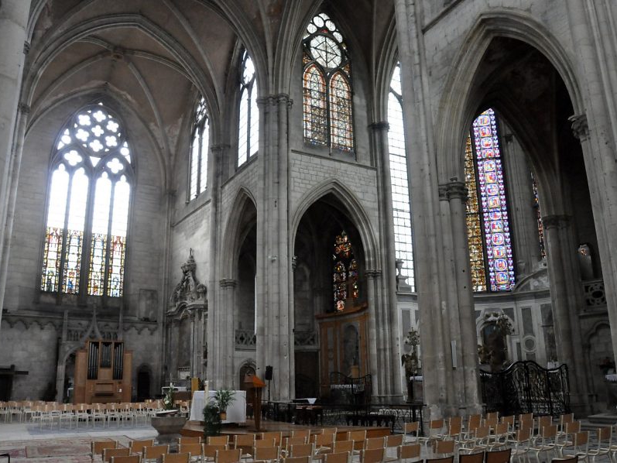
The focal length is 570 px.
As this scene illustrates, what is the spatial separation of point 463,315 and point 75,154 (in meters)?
25.7

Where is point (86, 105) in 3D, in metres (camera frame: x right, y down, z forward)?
(-12.43, -7.04, 32.34)

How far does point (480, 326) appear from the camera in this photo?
22.2 m

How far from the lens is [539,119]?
55.3 ft

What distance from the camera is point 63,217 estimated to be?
1204 inches

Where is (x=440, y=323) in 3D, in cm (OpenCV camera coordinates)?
(298, 207, 1291)

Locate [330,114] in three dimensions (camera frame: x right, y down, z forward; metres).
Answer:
(0.96, -5.00, 24.47)

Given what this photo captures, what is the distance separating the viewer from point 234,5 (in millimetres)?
23342

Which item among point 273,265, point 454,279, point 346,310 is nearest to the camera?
point 454,279

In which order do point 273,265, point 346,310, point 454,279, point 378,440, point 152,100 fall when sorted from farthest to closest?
point 152,100, point 346,310, point 273,265, point 454,279, point 378,440

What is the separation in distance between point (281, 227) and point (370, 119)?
23.7 feet

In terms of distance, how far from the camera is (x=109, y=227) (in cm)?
3183

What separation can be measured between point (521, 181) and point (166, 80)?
1938cm

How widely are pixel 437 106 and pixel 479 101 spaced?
141 cm

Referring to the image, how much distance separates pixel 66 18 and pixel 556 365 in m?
22.8

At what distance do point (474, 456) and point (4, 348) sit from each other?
87.9 feet

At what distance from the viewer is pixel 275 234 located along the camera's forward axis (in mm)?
21051

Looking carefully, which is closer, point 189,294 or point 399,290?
point 399,290

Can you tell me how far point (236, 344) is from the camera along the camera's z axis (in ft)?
81.5

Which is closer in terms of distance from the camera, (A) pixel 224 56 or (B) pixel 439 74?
(B) pixel 439 74

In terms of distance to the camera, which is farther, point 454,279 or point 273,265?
point 273,265

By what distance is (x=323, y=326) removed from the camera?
26305mm

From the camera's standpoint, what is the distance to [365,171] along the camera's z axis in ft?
79.3
